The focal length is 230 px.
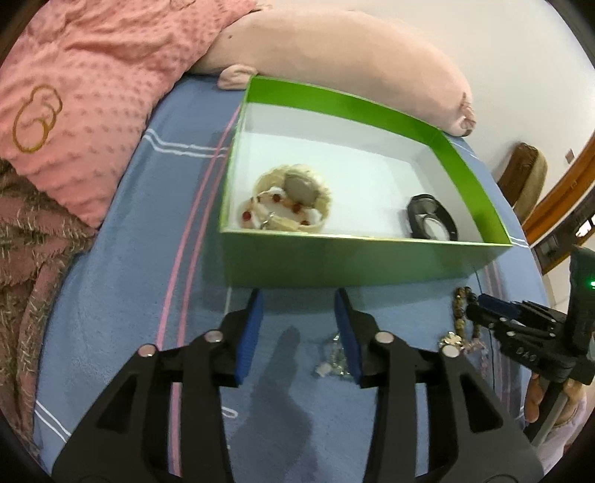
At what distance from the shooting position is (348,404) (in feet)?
0.413

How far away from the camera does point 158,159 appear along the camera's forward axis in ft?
0.667

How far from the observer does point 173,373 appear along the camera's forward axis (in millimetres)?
63

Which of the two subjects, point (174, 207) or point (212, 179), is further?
point (212, 179)

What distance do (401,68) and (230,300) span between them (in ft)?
1.544

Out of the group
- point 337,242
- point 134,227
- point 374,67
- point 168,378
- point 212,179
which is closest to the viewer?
point 168,378

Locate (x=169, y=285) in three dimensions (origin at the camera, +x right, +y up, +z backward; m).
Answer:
(-0.092, -0.035, -0.143)

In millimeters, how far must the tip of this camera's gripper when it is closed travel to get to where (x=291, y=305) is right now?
33

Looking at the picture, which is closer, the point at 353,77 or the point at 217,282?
the point at 217,282

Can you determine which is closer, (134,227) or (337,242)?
(337,242)

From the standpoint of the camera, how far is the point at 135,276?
0.138 m

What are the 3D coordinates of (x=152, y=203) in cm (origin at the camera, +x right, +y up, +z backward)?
(-13.0, 3.0, -17.5)

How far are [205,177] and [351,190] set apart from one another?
15.3cm

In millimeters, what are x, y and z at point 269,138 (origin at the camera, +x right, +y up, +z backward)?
(-35, 119, -259)

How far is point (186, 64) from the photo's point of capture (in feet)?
0.851

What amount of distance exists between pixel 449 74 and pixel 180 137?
54.2cm

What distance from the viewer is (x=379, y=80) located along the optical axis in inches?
13.00

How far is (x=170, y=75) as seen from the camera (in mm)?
244

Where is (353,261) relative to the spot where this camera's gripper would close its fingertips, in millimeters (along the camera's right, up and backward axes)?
(34, 20, -5)

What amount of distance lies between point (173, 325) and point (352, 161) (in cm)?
26.2

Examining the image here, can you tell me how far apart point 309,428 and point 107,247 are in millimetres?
203

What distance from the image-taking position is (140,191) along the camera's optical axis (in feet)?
0.581

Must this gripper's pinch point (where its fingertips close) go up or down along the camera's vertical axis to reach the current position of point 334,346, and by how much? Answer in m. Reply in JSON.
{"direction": "down", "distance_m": 0.044}

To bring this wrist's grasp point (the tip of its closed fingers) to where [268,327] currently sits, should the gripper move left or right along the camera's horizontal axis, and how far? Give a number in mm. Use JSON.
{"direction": "left", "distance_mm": 20}

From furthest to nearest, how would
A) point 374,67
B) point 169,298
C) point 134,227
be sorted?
point 374,67 > point 134,227 > point 169,298

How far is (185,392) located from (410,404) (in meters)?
0.064

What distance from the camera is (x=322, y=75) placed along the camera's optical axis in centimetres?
33.1
